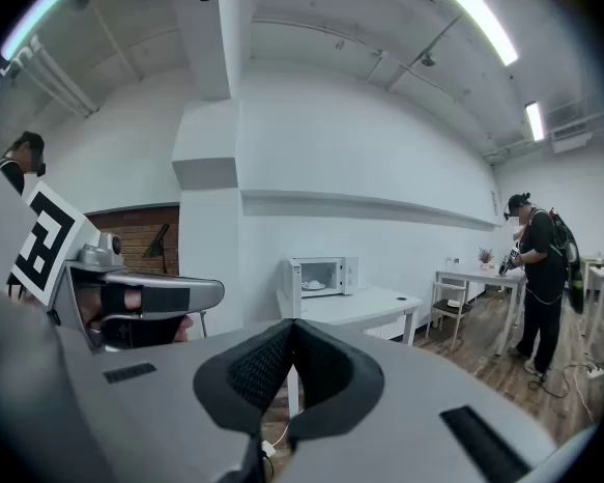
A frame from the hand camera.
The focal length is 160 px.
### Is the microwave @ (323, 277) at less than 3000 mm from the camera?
yes

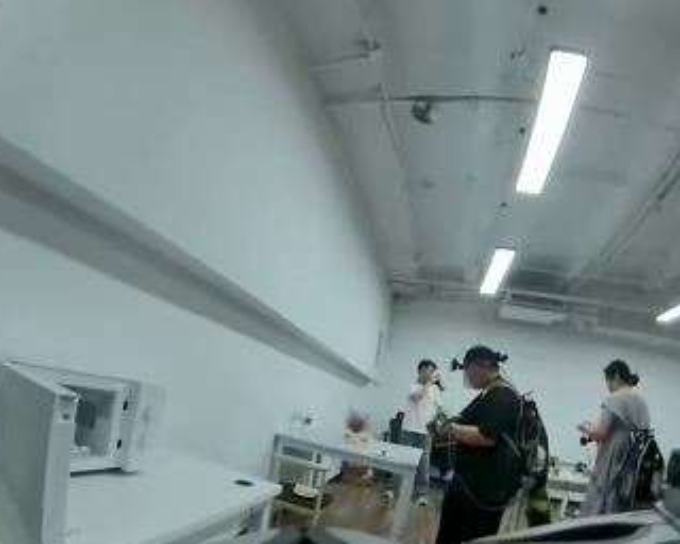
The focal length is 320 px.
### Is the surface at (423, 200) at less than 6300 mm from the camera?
yes

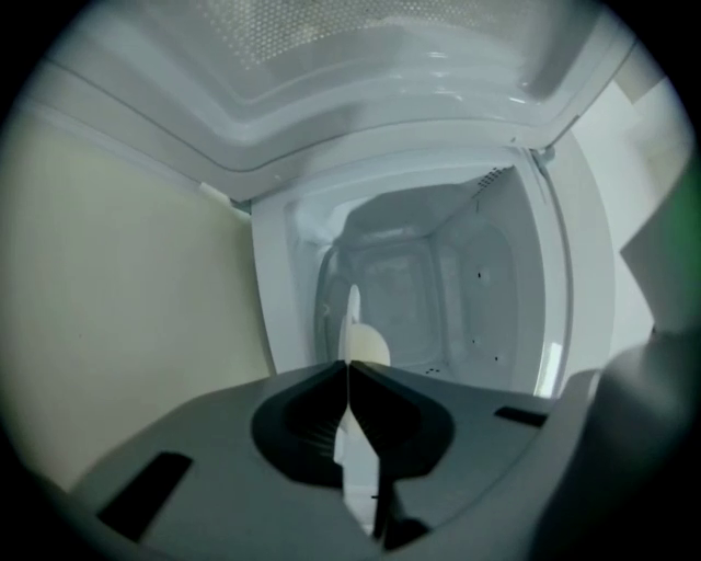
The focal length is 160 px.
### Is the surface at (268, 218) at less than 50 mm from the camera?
no

